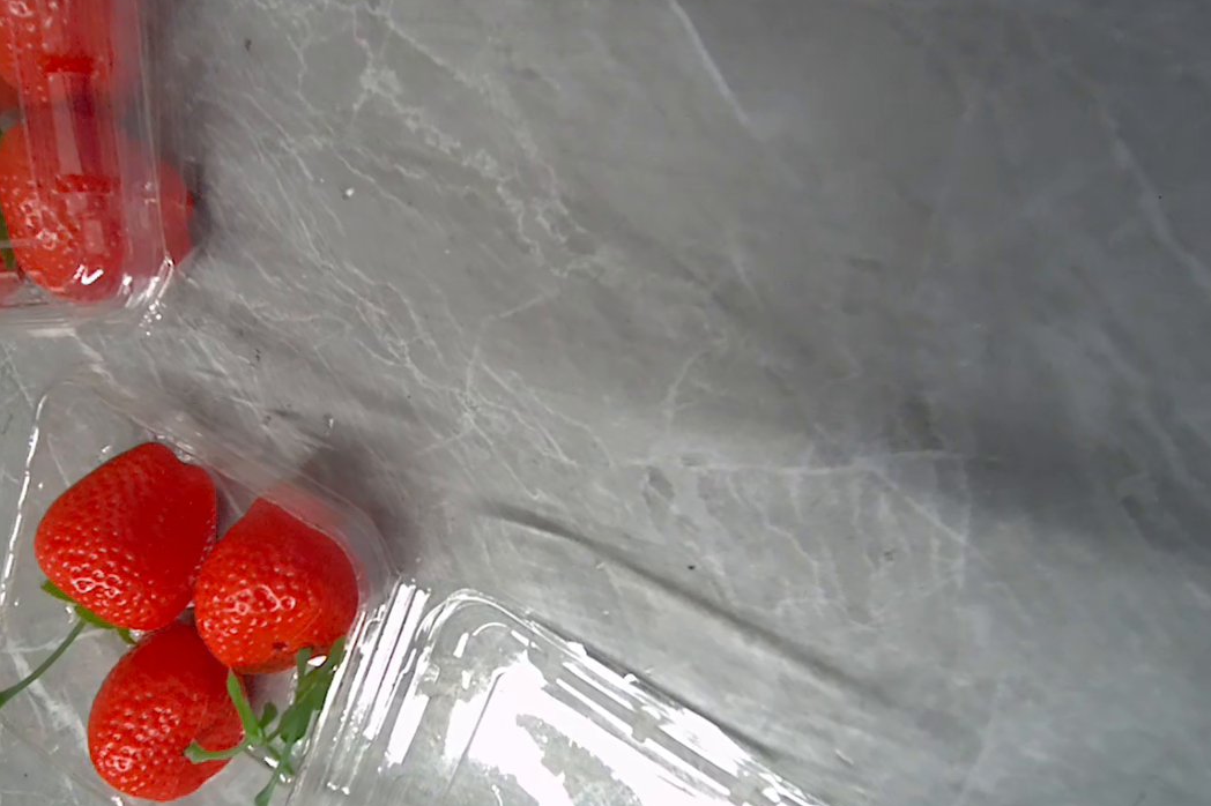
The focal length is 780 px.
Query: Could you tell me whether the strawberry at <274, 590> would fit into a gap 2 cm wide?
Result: Nope.
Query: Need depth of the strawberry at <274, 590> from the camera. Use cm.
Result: Its depth is about 17 cm.
